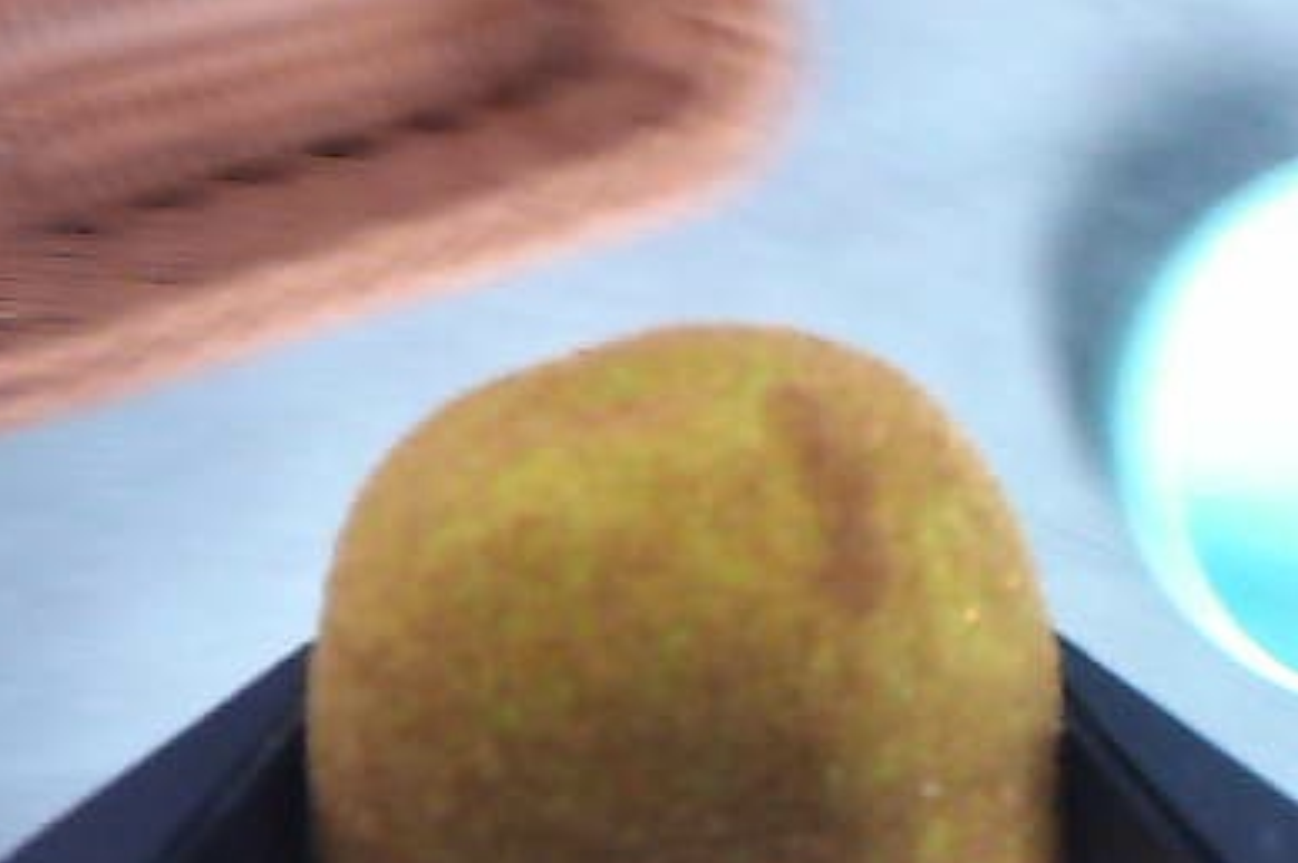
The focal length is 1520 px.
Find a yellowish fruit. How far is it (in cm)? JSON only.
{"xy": [690, 734], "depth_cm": 9.0}
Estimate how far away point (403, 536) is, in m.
0.10
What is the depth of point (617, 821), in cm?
8.9
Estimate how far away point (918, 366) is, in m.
0.37
